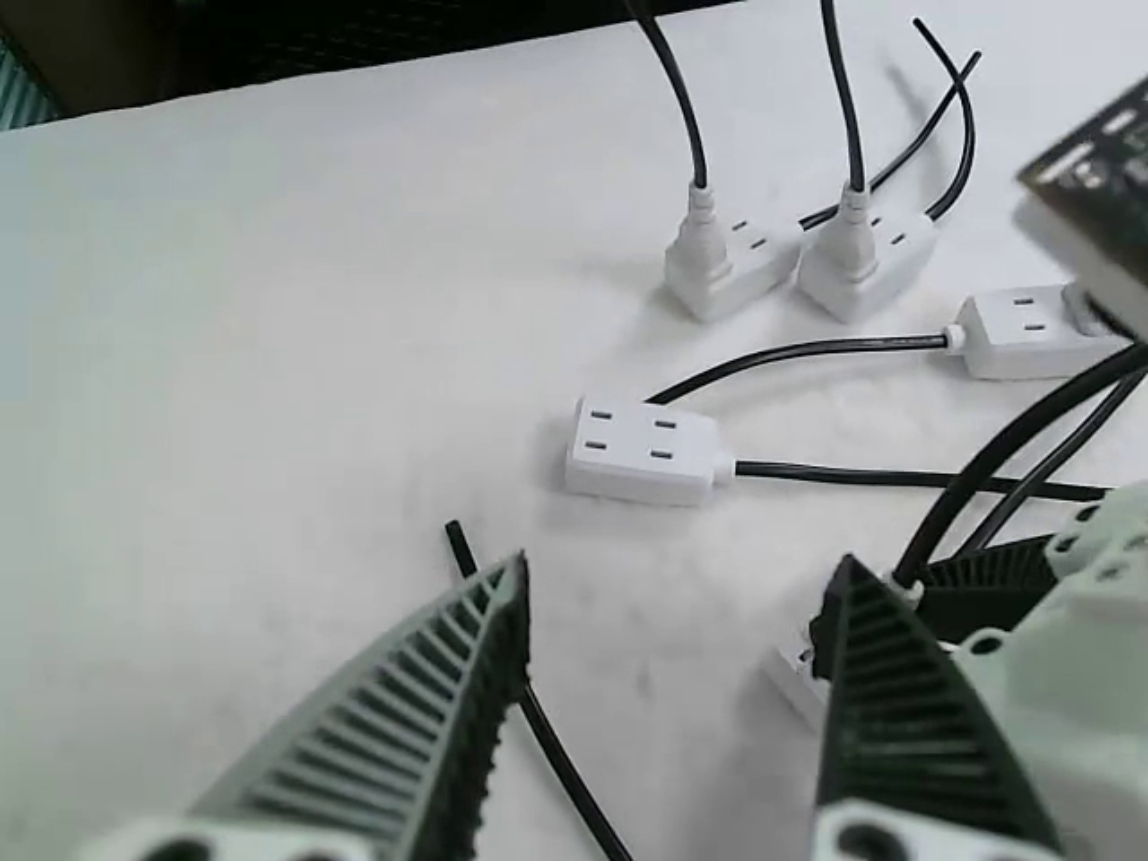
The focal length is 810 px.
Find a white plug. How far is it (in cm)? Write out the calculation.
Location: (1030, 332)
Endpoints: (950, 340), (1107, 327)
Size in pixels = sqrt((1107 - 950)^2 + (340 - 327)^2) = 158 px
Real size: about 5.0 cm
Distance = focal length * real size / size in pixels = 810 * 5.0 / 158 = 25.6 cm
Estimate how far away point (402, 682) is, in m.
0.099
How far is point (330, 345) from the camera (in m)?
0.289
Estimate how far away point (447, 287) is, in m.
0.296
